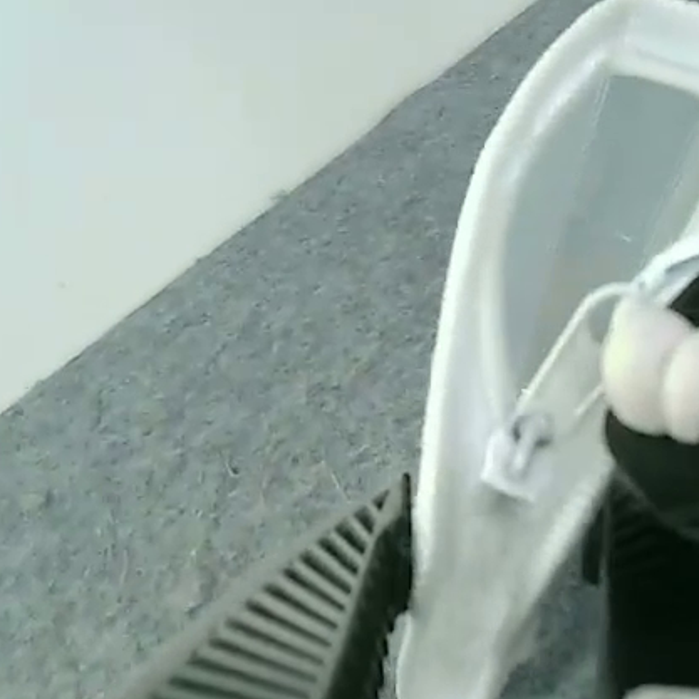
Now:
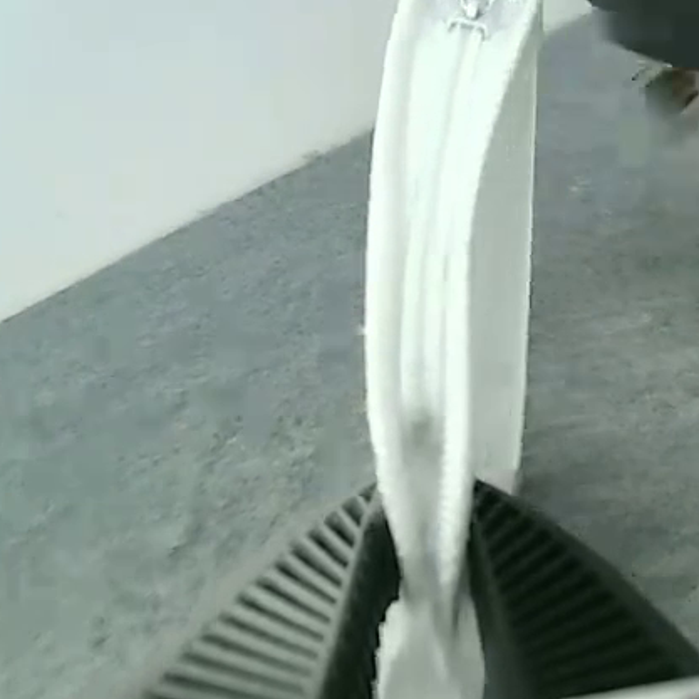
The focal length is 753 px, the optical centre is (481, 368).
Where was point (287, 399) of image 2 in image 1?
[282, 439]
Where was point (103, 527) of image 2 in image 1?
[121, 591]
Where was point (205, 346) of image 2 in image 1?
[198, 398]
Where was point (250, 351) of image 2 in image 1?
[241, 397]
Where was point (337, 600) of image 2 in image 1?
on the gripper
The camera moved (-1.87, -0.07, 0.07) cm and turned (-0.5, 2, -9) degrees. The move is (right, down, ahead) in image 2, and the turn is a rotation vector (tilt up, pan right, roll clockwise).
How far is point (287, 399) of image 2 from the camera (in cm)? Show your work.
Same point in image 1: (282, 439)
Lens distortion: small
Without the rotation = (282, 439) rotated by (0.5, -2, 9) degrees = (246, 399)
Disparity in x = 246 - 287 = -41 px
Pixels from centre = 246 - 481 = -235 px
Depth = (focal length * move right - pixels from centre * move ahead) / disparity = (753 * (-1.87) - (-235) * 0.07) / (-41) = (-1408.11 - (-16.45)) / (-41) = -1391.66 / (-41) = 33.9 cm
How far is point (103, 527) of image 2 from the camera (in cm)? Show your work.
Same point in image 1: (121, 591)
Lens distortion: small
Without the rotation = (121, 591) rotated by (0.5, -2, 9) degrees = (58, 526)
Disparity in x = 58 - 103 = -45 px
Pixels from centre = 58 - 481 = -423 px
Depth = (focal length * move right - pixels from centre * move ahead) / disparity = (753 * (-1.87) - (-423) * 0.07) / (-45) = (-1408.11 - (-29.61)) / (-45) = -1378.5 / (-45) = 30.6 cm
